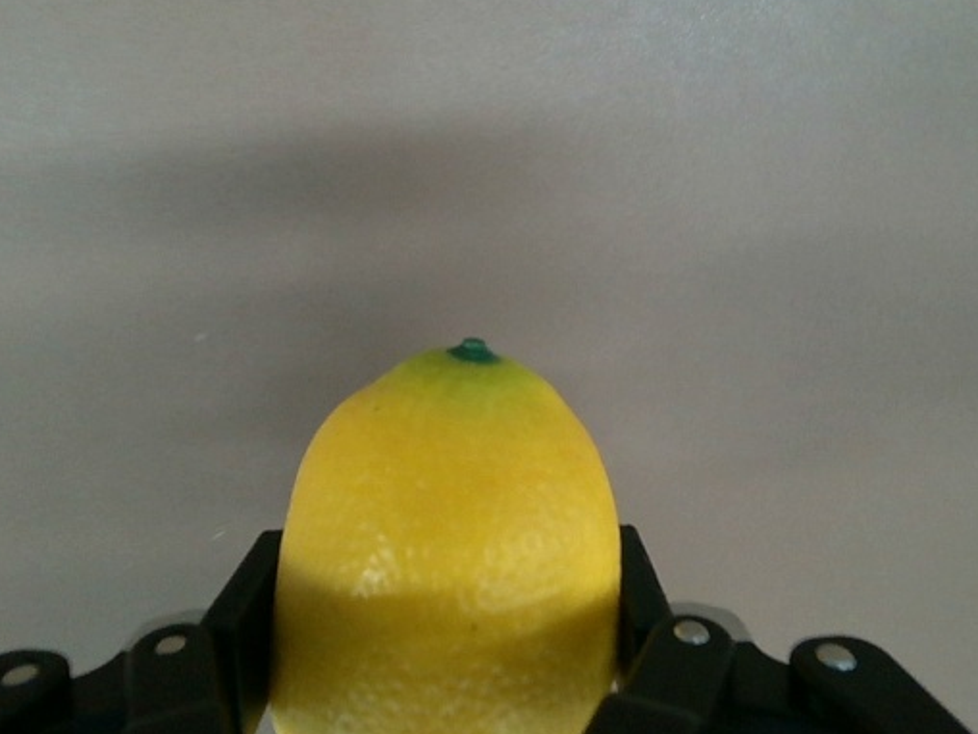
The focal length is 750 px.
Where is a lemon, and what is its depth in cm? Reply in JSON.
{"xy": [447, 586], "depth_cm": 11.0}
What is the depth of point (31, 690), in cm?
10.0
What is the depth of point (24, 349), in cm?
27.5
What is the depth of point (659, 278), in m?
0.258
